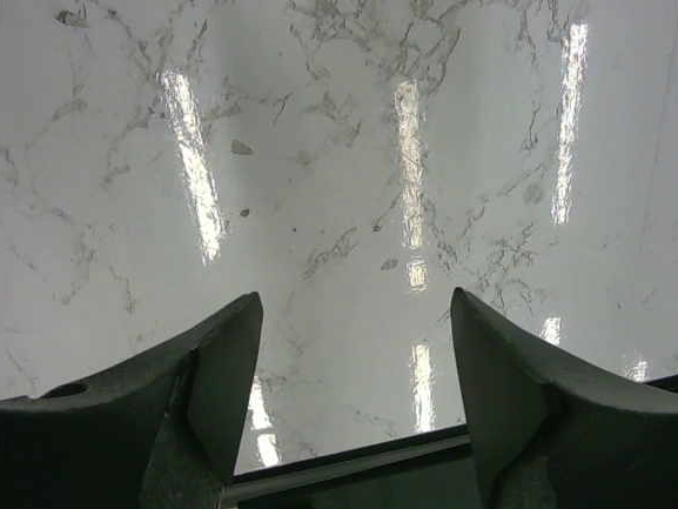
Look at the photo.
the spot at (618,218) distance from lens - 278 mm.
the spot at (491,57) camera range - 227 mm.
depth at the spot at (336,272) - 264 mm.
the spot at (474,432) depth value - 121 mm.
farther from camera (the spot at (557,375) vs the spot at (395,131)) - The spot at (395,131).
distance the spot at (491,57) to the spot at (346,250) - 126 mm.
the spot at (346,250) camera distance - 259 mm.
